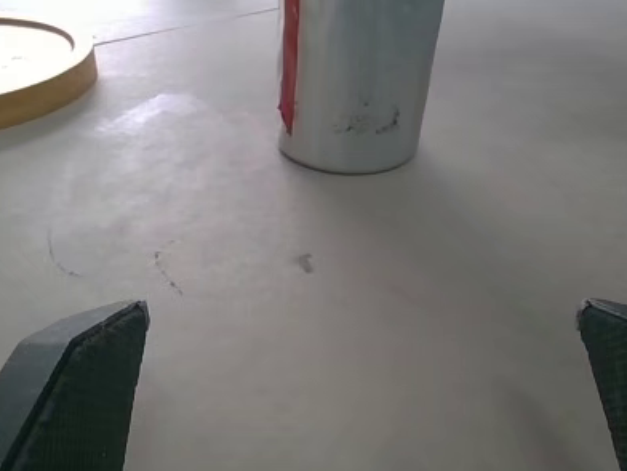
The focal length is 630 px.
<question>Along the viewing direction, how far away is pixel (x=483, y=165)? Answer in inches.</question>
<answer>Estimated at 9.0 in.</answer>
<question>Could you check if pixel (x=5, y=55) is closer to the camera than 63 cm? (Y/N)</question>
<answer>Y</answer>
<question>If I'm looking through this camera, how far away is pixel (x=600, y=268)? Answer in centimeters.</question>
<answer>It's about 17.4 cm away.</answer>
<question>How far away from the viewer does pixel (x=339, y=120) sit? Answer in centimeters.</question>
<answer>Roughly 21.0 cm from the viewpoint.</answer>
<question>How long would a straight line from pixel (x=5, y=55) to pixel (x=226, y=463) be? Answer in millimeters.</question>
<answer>I get 240 mm.</answer>
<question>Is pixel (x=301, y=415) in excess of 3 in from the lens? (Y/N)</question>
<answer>Y</answer>
